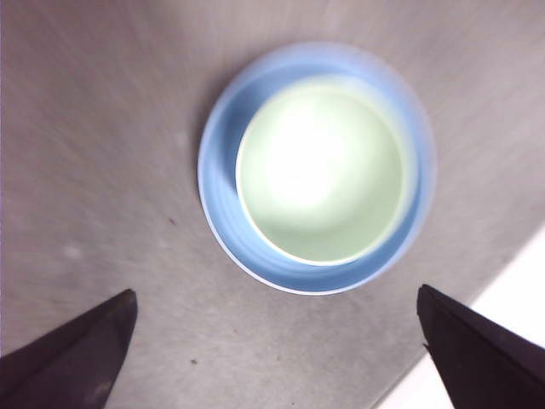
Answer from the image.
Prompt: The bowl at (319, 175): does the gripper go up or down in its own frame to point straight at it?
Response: Down.

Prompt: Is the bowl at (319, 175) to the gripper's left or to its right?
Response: Right.

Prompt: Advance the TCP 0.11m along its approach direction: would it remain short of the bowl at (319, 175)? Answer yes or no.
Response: Yes.

